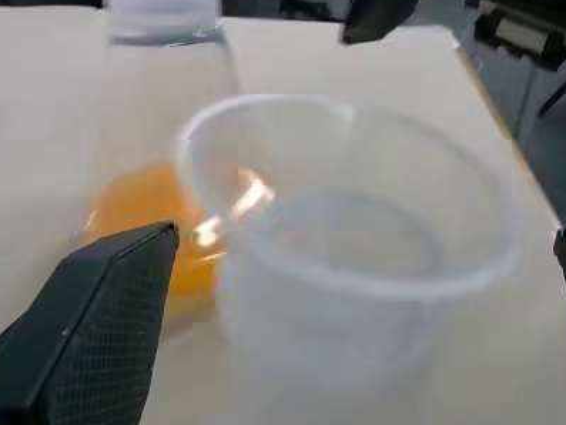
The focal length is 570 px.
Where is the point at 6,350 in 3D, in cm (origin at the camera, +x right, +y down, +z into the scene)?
(-3.0, 1.5, 6.4)

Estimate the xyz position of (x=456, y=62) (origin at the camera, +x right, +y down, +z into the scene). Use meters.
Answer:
(0.163, -0.141, 0.515)

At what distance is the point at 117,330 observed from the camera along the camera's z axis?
0.246 feet

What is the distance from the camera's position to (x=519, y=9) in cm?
21.2

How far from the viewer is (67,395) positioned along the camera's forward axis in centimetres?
6.3

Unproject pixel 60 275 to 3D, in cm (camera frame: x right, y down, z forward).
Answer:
(-2.9, 0.8, 7.6)

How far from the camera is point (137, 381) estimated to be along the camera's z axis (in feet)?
0.268

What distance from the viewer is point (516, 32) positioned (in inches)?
8.68

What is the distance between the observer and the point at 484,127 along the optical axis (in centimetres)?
41.4

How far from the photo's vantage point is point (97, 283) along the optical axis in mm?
73

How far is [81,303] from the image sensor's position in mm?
69

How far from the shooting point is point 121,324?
0.076 meters
